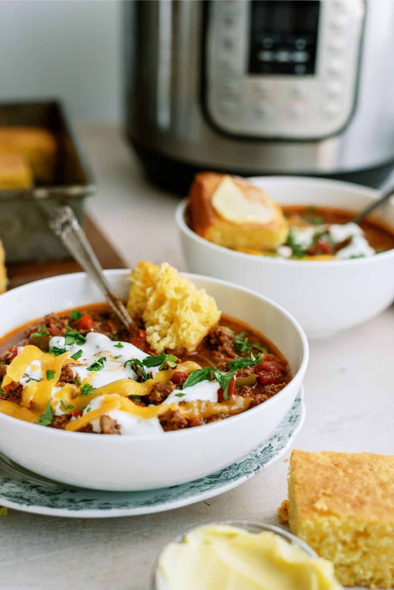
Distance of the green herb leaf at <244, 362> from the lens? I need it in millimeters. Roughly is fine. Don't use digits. five hundred sixty millimetres
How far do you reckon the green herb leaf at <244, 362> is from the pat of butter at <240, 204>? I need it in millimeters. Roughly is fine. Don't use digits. one hundred seventy-five millimetres
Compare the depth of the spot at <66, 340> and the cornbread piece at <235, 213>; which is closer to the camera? the spot at <66, 340>
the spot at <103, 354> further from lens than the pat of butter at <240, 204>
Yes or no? no
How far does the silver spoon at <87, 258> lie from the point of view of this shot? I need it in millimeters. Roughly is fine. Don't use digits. six hundred thirty-seven millimetres
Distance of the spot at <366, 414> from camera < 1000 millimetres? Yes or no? yes
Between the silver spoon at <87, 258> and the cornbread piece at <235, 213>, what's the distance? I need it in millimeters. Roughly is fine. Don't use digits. one hundred sixteen millimetres
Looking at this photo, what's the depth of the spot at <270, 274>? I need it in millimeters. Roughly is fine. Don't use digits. six hundred thirty-nine millimetres
